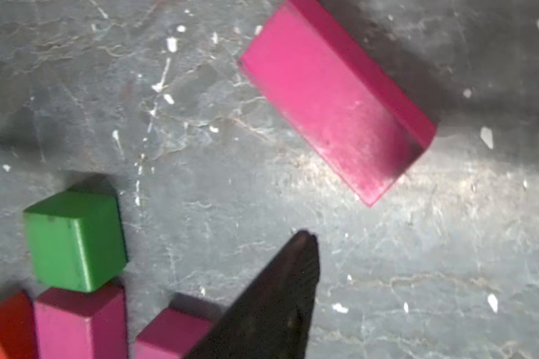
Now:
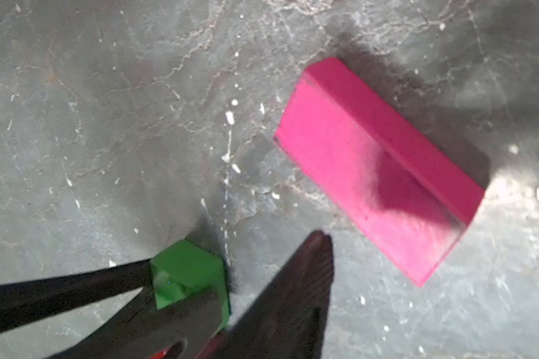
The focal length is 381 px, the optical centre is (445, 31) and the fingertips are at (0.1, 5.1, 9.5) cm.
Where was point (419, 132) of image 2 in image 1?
[384, 73]
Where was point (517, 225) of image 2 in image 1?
[459, 159]
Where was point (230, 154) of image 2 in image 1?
[164, 83]
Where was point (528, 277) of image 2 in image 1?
[461, 204]
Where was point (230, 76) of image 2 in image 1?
[181, 0]
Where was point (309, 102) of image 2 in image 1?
[289, 29]
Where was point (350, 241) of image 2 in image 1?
[291, 176]
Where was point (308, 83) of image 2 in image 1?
[291, 11]
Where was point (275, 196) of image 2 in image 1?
[213, 129]
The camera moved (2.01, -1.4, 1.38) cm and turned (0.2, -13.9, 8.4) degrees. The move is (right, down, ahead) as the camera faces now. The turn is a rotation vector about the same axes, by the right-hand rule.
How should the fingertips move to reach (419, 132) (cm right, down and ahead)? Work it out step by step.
In image 1: (384, 73)
Lens distortion: small
Corrected for the turn = (384, 73) rotated by (-0.2, 13.9, -8.4) degrees = (484, 76)
Parallax in x = 484 - 419 = 65 px
Pixels from centre = 484 - 445 = 39 px
Depth = (focal length * move right - pixels from centre * move ahead) / parallax = (381 * 2.01 - 39 * 1.38) / 65 = (765.81 - 53.82) / 65 = 711.99 / 65 = 11.0 cm
Right of the camera: about -0.8 cm
Down from the camera: about 2.7 cm
Offset = (right, down, depth) - fingertips = (-0.8, 2.7, 11.0) - (0.1, 5.1, 9.5) = (-0.9, -2.4, 1.5) cm
Between the fingers? no
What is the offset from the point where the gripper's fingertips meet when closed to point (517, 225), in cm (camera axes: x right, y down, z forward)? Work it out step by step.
In image 1: (459, 159)
Lens distortion: small
Corrected for the turn = (459, 159) rotated by (-0.2, 13.9, -8.4) degrees = (574, 156)
Parallax in y = 156 - 225 = -69 px
Pixels from centre = 156 - 31 = 125 px
Depth = (focal length * move down - pixels from centre * move ahead) / parallax = (381 * (-1.4) - 125 * 1.38) / (-69) = (-533.4 - 172.5) / (-69) = -705.9 / (-69) = 10.2 cm
Right of the camera: about 1.9 cm
Down from the camera: about 4.9 cm
Offset = (right, down, depth) - fingertips = (1.9, 4.9, 10.2) - (0.1, 5.1, 9.5) = (1.8, -0.2, 0.7) cm
Between the fingers? maybe
